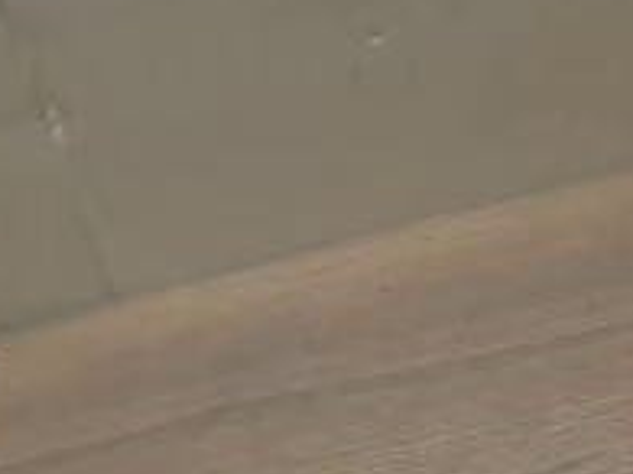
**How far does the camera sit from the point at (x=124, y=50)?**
About 594 millimeters

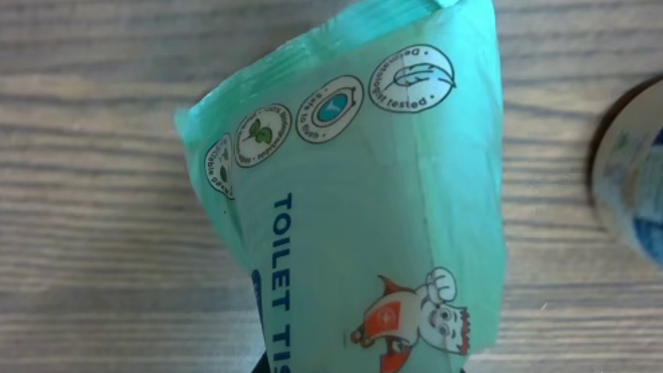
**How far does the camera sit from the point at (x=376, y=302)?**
About 65 millimeters

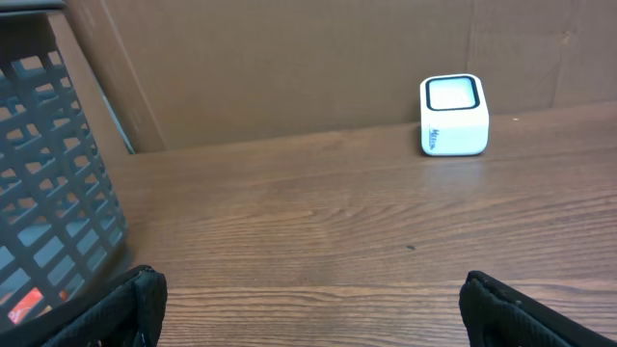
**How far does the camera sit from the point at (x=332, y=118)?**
About 624 millimeters

